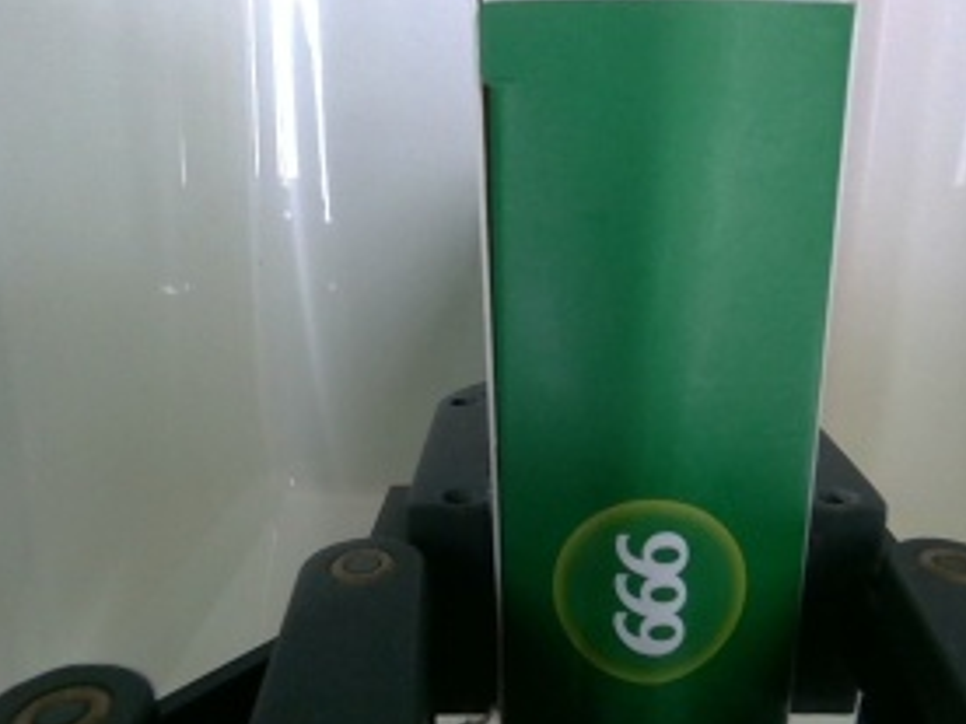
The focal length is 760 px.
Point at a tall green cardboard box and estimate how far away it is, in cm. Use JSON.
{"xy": [670, 99], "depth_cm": 5.9}
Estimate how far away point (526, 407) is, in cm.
6.6
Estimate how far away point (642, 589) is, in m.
0.070
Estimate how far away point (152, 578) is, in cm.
20.9
